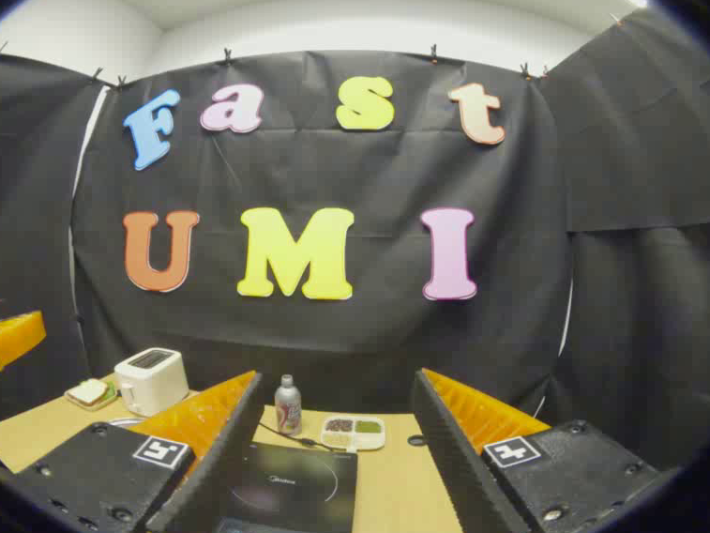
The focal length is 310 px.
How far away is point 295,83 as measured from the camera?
89.7cm

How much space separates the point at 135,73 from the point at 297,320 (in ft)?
5.52

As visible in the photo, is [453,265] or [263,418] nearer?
[263,418]

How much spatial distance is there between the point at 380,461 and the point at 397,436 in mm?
113

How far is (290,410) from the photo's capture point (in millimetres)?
629

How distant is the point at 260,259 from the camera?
34.14 inches

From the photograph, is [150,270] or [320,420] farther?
[150,270]

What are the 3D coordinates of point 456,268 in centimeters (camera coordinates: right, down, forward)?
(30.0, 0.9, 85.8)

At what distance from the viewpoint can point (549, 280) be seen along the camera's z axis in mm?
851

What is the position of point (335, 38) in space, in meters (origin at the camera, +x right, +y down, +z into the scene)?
(-0.062, -1.163, 0.983)

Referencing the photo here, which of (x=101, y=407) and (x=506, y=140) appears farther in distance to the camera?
(x=506, y=140)

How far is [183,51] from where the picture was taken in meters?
0.96

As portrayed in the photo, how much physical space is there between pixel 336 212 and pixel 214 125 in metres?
0.58

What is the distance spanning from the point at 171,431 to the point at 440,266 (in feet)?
2.77

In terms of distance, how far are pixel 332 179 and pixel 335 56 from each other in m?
0.63

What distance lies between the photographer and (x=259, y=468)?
451 mm

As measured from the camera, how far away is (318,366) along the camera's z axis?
0.86m

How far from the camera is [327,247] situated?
87.2 centimetres

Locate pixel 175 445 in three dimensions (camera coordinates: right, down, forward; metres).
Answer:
(-0.052, 0.062, 0.063)

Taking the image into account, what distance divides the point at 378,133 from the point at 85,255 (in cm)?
119.3

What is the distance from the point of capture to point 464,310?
86.4cm
